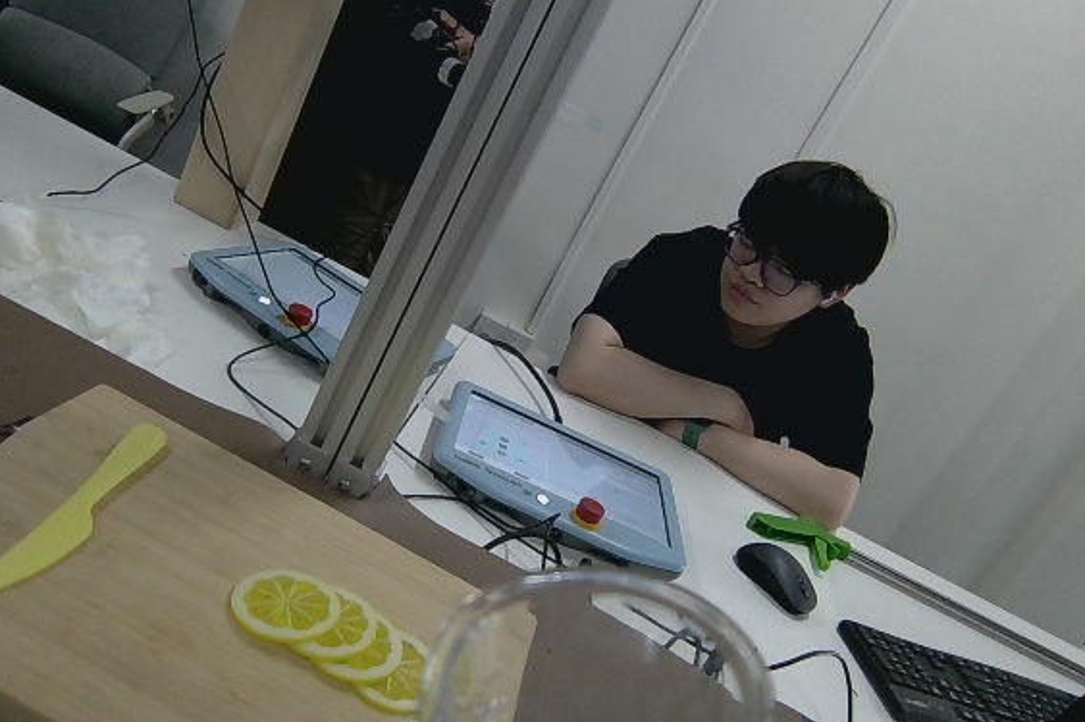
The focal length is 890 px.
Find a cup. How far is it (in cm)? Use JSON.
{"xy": [573, 682], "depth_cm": 16.1}
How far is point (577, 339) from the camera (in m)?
1.327
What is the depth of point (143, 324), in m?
0.898
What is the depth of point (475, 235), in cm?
57.3
